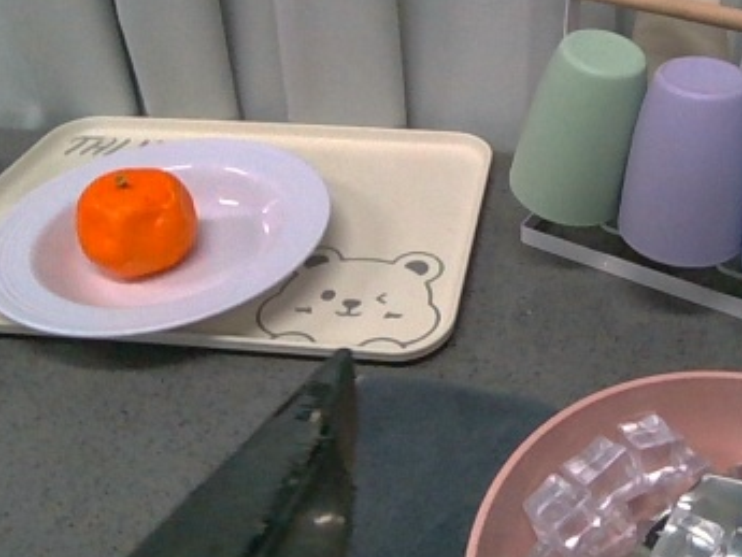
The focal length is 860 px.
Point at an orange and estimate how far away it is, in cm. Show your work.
Pixel: (134, 216)
Opposite edges: (76, 223), (196, 223)
Size in pixels = 196 - 76 = 120 px
Real size ≈ 7.3 cm
Depth = focal length · real size / size in pixels = 860 · 7.3 / 120 = 52.3 cm
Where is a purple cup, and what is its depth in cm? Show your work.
Pixel: (689, 177)
Opposite edges: (674, 266), (709, 56)
Size in pixels = √((709 - 674)² + (266 - 56)²) = 213 px
Real size ≈ 12.2 cm
Depth = focal length · real size / size in pixels = 860 · 12.2 / 213 = 49.3 cm
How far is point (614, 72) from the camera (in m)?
0.489
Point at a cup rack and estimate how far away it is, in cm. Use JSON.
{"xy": [721, 287], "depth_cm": 53.9}
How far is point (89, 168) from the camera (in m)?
0.636
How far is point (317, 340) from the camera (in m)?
0.525
